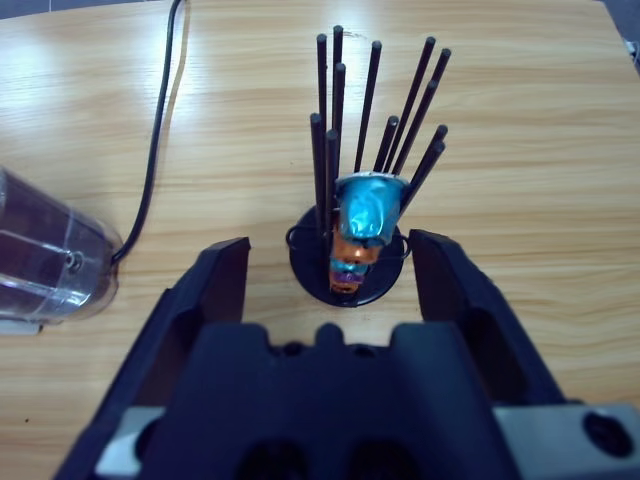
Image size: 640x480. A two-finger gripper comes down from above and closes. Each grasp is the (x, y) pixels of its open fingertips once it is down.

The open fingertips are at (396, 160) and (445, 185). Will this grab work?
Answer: Yes

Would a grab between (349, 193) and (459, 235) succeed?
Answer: No

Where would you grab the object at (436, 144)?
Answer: [[390, 164], [445, 184]]

